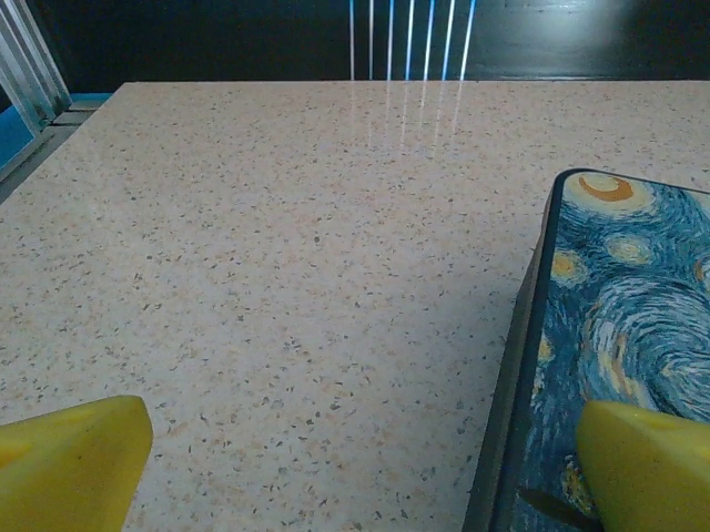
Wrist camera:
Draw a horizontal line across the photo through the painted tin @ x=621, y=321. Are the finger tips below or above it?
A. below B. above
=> A. below
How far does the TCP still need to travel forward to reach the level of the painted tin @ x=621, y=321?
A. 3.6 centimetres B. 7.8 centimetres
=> A. 3.6 centimetres
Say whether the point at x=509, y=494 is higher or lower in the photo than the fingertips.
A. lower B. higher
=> A. lower
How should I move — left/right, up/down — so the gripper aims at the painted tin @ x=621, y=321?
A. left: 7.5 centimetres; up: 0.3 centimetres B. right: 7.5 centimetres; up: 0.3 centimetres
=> B. right: 7.5 centimetres; up: 0.3 centimetres
